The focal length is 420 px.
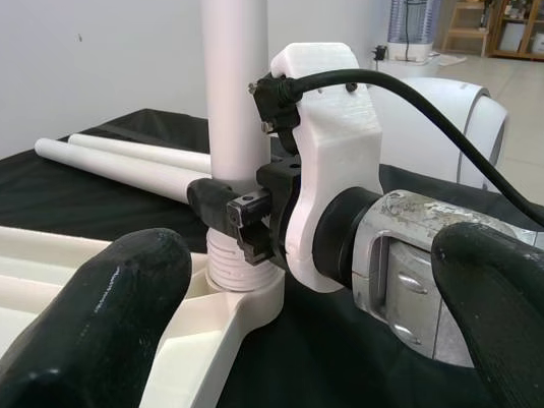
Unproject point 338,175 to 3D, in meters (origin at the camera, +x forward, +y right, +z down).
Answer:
(0.192, 0.031, -0.013)

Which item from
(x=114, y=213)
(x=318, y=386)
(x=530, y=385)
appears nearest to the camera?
(x=530, y=385)

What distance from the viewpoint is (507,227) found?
0.14 m

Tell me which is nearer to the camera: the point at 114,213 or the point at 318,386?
the point at 318,386

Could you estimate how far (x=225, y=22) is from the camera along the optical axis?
228mm

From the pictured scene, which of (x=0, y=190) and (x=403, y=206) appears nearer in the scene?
(x=403, y=206)

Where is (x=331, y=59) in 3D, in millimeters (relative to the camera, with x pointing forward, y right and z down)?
(192, 28, -67)

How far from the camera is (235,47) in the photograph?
23.1 centimetres

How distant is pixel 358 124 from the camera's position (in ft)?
0.64

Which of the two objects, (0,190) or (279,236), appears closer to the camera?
(279,236)

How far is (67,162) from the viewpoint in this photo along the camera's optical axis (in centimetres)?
51.1

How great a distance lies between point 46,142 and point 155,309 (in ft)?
1.77

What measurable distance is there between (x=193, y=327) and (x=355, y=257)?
13.0 cm

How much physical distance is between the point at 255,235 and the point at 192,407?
9.2 centimetres

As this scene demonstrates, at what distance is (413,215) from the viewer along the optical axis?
0.535 feet

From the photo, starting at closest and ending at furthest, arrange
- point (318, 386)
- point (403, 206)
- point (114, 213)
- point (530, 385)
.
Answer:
point (530, 385), point (403, 206), point (318, 386), point (114, 213)

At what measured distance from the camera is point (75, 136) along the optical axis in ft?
1.75

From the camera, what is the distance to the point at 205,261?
280 millimetres

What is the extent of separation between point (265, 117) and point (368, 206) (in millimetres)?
62

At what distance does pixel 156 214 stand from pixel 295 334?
20.0cm

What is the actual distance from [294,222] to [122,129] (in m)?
0.51

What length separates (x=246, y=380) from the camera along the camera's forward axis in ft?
0.78

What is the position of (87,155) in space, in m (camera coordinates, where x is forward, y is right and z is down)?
(0.484, -0.215, -0.057)
